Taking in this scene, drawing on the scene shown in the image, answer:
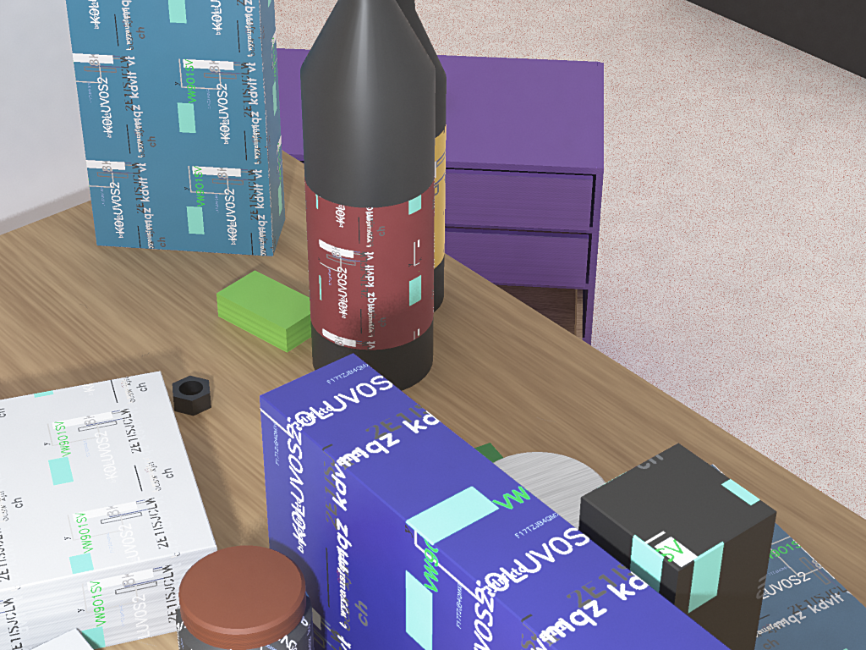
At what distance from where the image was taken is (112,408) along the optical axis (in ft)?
3.59

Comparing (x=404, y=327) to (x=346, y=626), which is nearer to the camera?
(x=346, y=626)

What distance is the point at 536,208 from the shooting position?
2.34m

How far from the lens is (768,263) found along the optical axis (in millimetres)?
2993

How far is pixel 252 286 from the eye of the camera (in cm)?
128.3

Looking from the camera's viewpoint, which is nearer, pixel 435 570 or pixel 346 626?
pixel 435 570

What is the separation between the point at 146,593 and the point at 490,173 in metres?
1.39

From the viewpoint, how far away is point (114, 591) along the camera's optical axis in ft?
3.23

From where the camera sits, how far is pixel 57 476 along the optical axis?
1.04m

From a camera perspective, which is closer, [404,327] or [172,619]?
[172,619]

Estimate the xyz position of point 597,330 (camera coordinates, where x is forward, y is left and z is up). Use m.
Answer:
(2.825, -0.272, -0.009)

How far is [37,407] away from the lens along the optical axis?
1095 mm

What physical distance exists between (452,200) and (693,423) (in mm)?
1188

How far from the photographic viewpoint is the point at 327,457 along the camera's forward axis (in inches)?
33.63

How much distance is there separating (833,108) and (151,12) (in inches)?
96.49

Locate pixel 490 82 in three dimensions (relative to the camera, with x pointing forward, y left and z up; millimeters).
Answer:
(2508, -85, 356)

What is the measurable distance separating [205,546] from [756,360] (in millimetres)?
1887

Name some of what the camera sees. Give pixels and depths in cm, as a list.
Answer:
- block (266, 311): 125.7 cm
